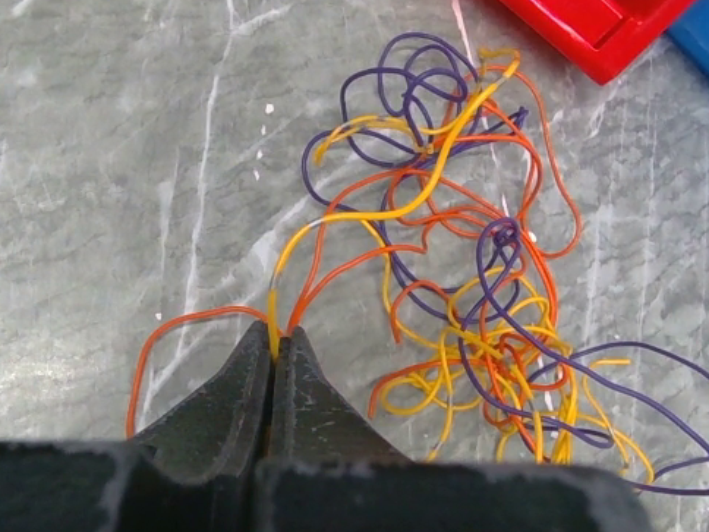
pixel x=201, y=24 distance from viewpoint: 0.254 m
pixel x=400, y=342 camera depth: 0.257 m
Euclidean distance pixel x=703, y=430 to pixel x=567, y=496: 0.314 m
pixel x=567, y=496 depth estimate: 0.034 m
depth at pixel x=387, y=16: 0.286 m
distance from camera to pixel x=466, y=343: 0.245 m
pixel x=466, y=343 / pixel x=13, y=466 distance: 0.222 m
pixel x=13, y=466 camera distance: 0.032 m
